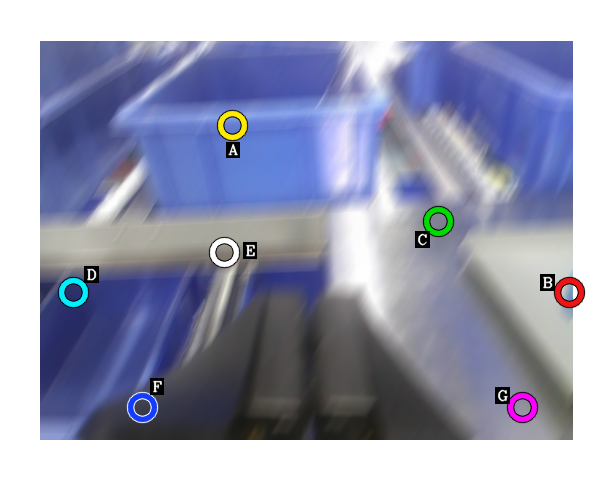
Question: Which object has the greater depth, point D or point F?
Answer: point D

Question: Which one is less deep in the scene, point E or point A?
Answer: Point A, I think.

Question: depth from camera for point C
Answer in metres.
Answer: 0.490 meters, roughly.

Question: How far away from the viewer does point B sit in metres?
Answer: The depth is 0.323 meters.

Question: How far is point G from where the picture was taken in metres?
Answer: Estimated at 0.257 meters.

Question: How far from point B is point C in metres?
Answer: About 0.182 meters.

